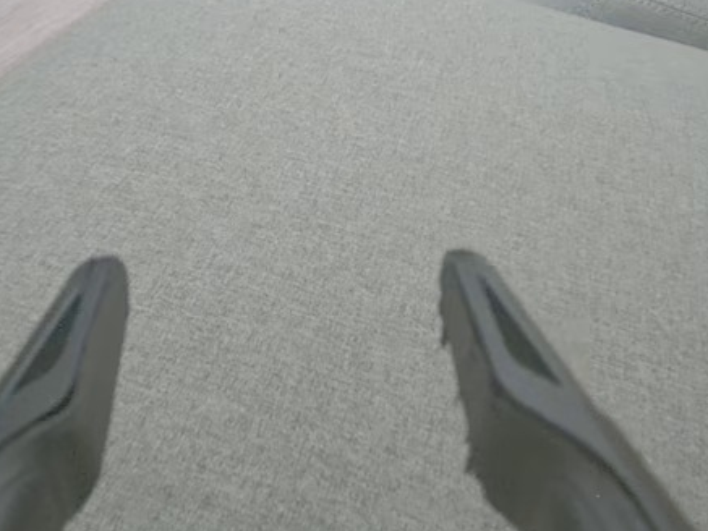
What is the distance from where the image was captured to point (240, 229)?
0.27m

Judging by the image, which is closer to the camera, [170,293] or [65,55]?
[170,293]

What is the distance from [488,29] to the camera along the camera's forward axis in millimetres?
431

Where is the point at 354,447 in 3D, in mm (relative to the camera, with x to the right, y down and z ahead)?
(0, 49, 220)

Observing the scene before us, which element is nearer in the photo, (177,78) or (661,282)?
(661,282)

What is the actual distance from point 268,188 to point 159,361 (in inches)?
3.42

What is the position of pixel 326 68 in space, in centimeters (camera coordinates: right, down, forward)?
(-1.3, -9.1, 36.0)

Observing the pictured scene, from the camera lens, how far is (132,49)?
14.08 inches

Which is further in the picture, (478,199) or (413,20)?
(413,20)

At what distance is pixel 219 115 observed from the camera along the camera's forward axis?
31.8 cm

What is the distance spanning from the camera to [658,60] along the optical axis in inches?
17.67

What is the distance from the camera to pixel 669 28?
0.64 m

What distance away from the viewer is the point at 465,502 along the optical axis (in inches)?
8.48

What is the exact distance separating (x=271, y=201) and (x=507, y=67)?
172mm

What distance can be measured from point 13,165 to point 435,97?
0.600ft

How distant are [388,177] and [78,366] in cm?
22.8

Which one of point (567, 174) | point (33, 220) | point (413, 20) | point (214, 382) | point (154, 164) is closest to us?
point (214, 382)

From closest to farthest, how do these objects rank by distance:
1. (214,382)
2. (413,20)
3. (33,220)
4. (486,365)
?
(486,365) → (214,382) → (33,220) → (413,20)

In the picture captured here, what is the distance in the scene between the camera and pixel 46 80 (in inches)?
13.16

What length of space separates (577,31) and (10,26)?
836 millimetres

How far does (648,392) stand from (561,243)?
2.50 inches

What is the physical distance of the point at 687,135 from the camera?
0.37m

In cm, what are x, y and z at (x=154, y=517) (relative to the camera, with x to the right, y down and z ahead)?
(-4.9, 6.2, 19.7)
